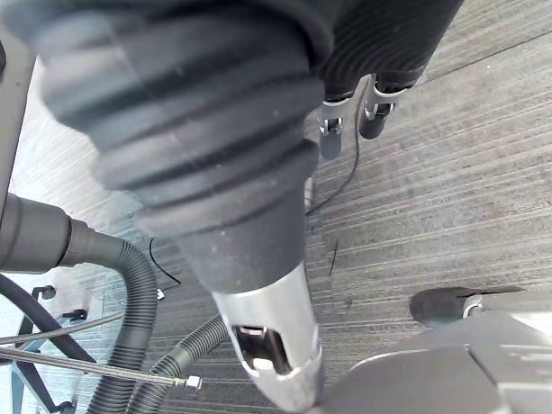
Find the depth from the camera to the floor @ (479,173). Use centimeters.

53.1 cm

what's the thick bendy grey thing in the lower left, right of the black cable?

a ribbed flexible hose

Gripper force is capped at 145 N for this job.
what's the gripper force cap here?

145 N

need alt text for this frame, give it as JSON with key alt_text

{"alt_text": "Close-up of a dark ribbed part with a silver tip above a grey wood-grain surface, with hoses at the lower left."}

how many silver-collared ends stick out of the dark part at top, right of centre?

There are two silver-collared ends.

